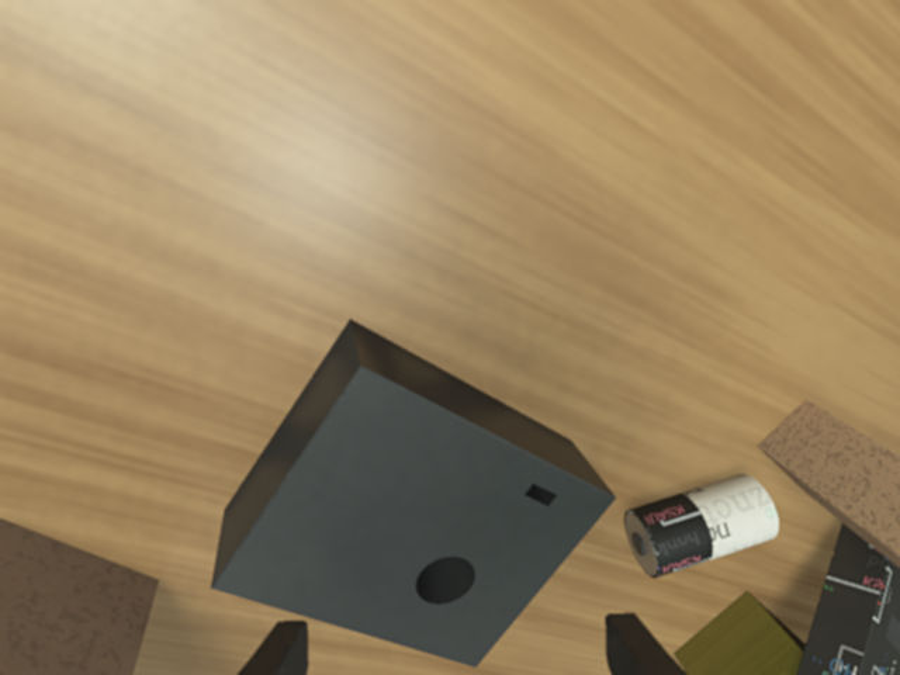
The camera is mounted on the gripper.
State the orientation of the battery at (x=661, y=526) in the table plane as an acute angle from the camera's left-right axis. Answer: about 10°
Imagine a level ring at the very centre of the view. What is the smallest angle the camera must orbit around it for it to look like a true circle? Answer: about 27°
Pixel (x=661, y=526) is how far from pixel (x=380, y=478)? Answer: about 0.116 metres
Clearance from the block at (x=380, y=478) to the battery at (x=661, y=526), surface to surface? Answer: about 0.037 metres
